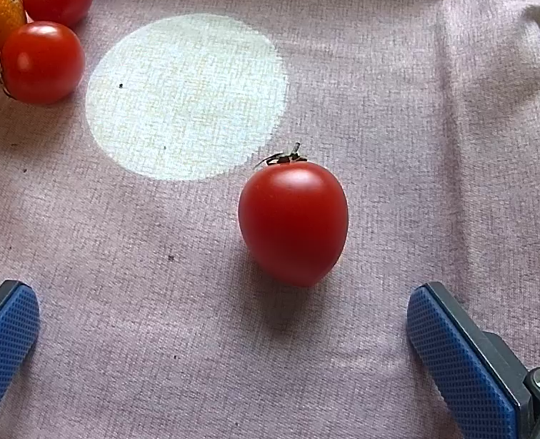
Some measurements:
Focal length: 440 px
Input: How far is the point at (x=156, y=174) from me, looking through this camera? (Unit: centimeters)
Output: approximately 12.5 centimeters
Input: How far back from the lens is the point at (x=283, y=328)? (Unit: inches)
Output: approximately 4.4 inches
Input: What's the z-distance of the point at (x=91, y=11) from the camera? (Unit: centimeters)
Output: approximately 14.7 centimeters
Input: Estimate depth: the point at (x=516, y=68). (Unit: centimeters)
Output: approximately 11.9 centimeters
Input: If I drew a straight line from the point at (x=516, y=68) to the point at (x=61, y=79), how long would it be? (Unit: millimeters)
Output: approximately 143 millimeters
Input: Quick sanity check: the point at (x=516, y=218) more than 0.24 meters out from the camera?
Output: no
